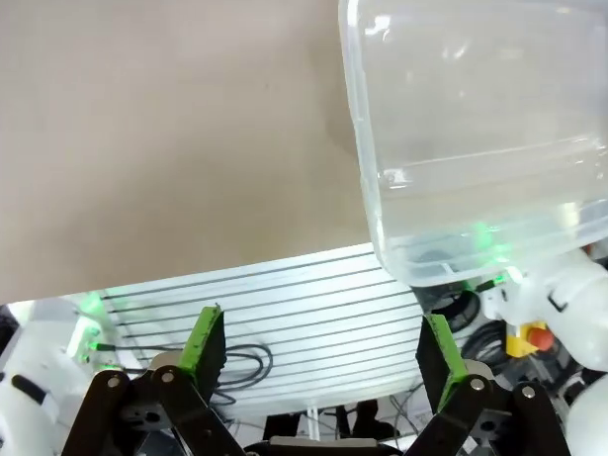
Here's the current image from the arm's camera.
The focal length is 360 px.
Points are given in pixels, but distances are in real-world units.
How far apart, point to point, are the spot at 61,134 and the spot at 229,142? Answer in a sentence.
A straight line from the spot at 61,134 to the spot at 229,142 would be 0.155 meters long.
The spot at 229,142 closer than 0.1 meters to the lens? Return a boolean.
False
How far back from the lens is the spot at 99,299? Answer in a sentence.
The estimated depth of the spot at 99,299 from the camera is 0.520 meters.
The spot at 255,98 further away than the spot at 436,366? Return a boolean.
True
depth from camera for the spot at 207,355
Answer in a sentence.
From the look of it, the spot at 207,355 is 0.115 meters from the camera.
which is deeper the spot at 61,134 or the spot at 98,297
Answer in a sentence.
Of the spot at 61,134 and the spot at 98,297, the camera is farther from the spot at 98,297.
